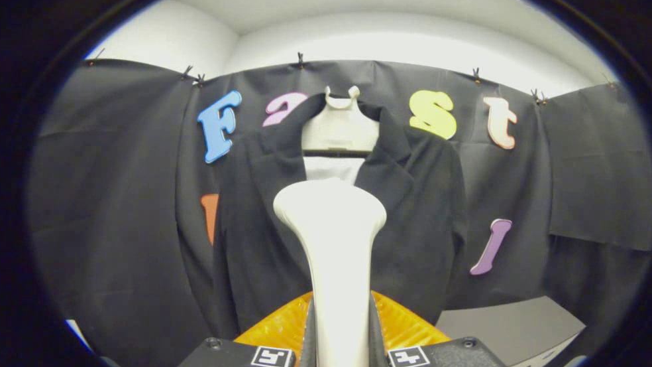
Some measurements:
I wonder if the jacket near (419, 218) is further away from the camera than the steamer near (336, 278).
yes

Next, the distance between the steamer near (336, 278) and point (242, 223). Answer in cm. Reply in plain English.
The distance from the steamer near (336, 278) to point (242, 223) is 22.2 cm.

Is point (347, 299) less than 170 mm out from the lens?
yes

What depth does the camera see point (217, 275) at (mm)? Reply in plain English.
Along the camera's viewing axis, point (217, 275) is 324 mm out.

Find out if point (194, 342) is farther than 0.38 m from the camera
yes

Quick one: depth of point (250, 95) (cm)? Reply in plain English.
From the lens, point (250, 95) is about 84.7 cm away.

